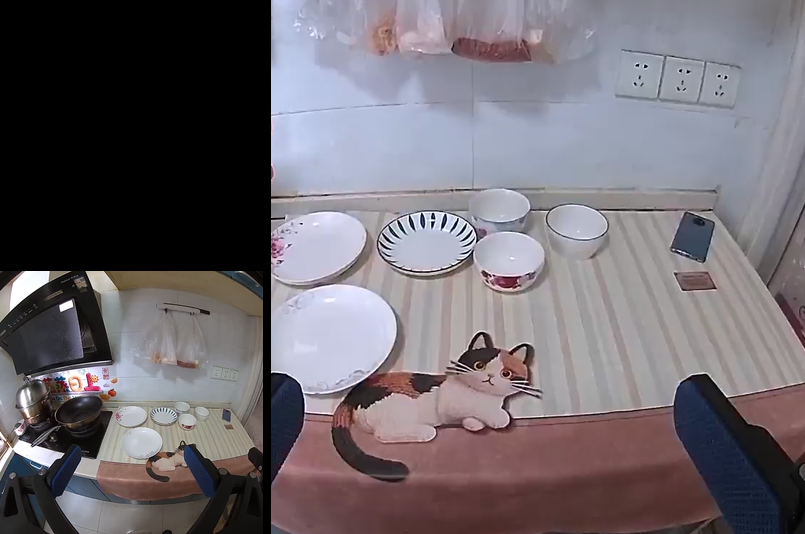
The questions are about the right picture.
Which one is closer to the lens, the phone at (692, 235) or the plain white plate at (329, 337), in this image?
plain white plate
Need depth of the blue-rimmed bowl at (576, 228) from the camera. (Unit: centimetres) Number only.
82.5
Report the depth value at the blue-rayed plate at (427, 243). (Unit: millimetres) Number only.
826
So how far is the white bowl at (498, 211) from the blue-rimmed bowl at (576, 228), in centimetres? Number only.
15.1
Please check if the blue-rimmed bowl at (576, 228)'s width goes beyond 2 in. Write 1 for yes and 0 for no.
1
